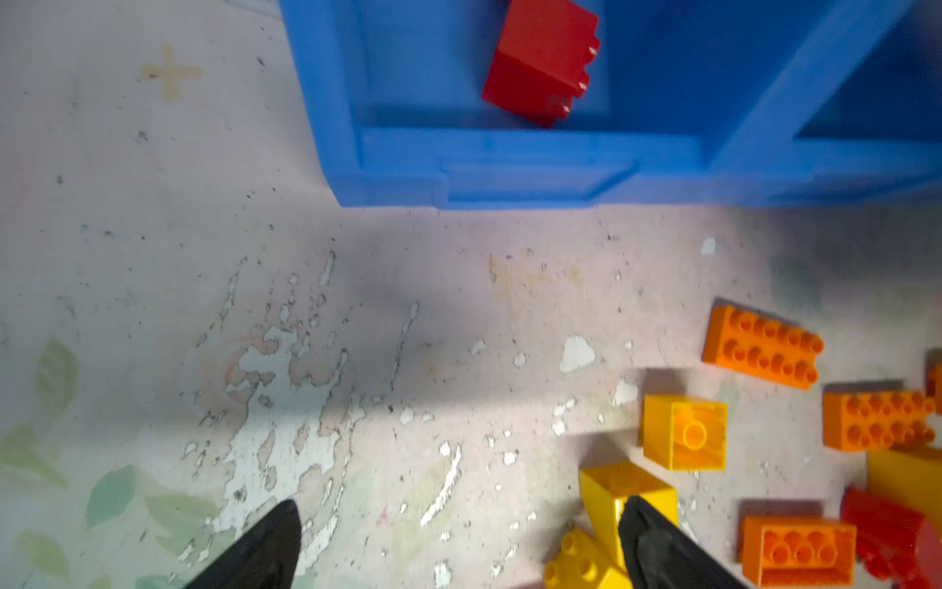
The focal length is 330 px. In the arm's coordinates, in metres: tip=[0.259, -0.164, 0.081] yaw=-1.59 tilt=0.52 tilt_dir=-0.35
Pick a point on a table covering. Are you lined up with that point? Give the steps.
Table covering: at (153, 203)
Going straight down, the gripper lands at: (434, 426)
Offset right in the image ~ -0.125 m
Offset up in the image ~ 0.099 m
Image right, in the arm's axes = (cos(yaw), sin(yaw)) = (cos(-1.59), sin(-1.59)) = (-0.019, -1.000)
Image up, in the arm's axes = (-sin(yaw), cos(yaw)) = (1.000, -0.019)
Move = offset right * image right + offset up * image up = -0.125 * (-0.019, -1.000) + 0.099 * (1.000, -0.019) = (0.101, 0.123) m
Goal = tip + move = (0.259, -0.164) + (0.101, 0.123) = (0.360, -0.041) m
Distance to move = sqrt(0.101**2 + 0.123**2) = 0.159 m
Lined up (within 0.02 m)? 0.159 >= 0.02, so no
